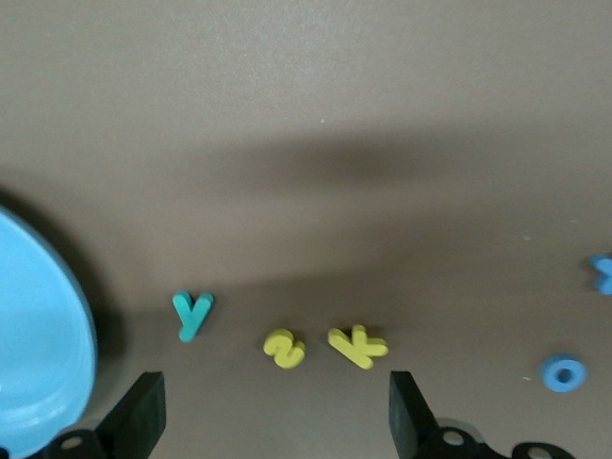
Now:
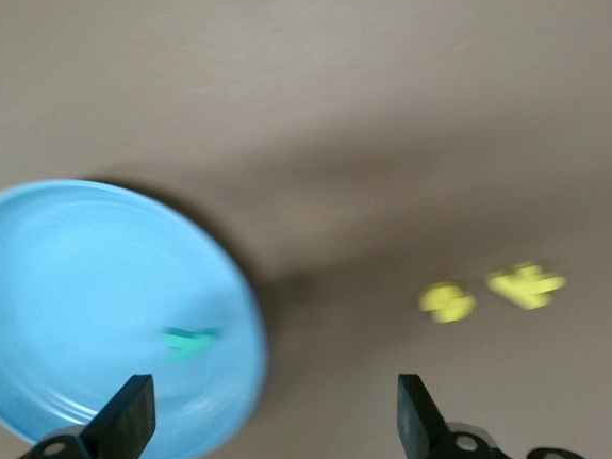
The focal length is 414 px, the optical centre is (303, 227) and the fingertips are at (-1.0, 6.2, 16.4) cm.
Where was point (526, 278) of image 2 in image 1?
[362, 340]
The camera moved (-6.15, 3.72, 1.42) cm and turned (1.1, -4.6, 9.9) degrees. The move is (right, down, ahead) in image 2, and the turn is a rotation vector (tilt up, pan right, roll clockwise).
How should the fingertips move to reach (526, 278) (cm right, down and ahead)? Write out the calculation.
Same point in image 1: (362, 340)
Lens distortion: small
Without the rotation = (362, 340) rotated by (-1.1, 4.6, -9.9) degrees = (416, 336)
Disparity in x = 416 - 526 = -110 px
Pixels from centre = 416 - 303 = 113 px
Depth = (focal length × move right - pixels from centre × move ahead) / disparity = (414 × (-6.15) - 113 × 1.42) / (-110) = (-2546.1 - 160.46) / (-110) = -2706.56 / (-110) = 24.6 cm
Right of the camera ≈ 13.4 cm
Down from the camera ≈ 3.1 cm
From the fingertips = (right, down, depth) - fingertips = (13.4, 3.1, 24.6) - (-1.0, 6.2, 16.4) = (14.4, -3.1, 8.2) cm
Is that point where the fingertips would close? no
